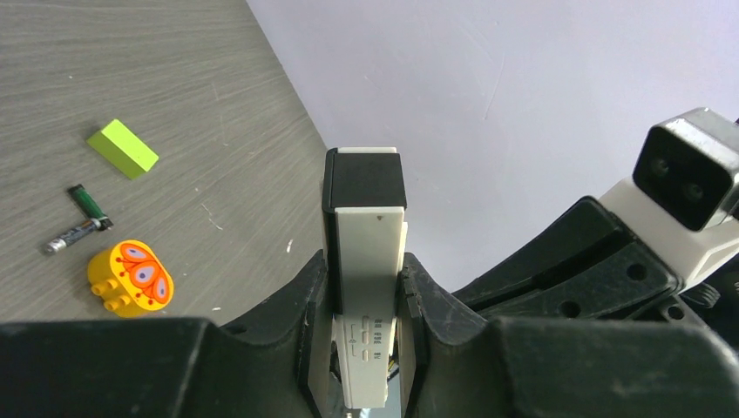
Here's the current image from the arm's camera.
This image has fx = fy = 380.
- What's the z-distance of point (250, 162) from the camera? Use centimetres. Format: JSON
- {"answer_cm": 53.9}
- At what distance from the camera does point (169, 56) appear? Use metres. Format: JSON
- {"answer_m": 0.465}
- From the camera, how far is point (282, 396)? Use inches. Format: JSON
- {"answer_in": 2.4}
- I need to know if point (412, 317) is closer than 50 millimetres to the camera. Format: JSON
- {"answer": false}
